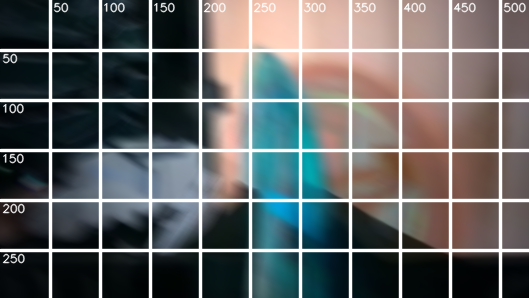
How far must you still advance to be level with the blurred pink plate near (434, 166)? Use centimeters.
2.5 cm
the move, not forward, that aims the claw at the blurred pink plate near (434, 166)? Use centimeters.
Right by 7.4 cm / up by 0.2 cm
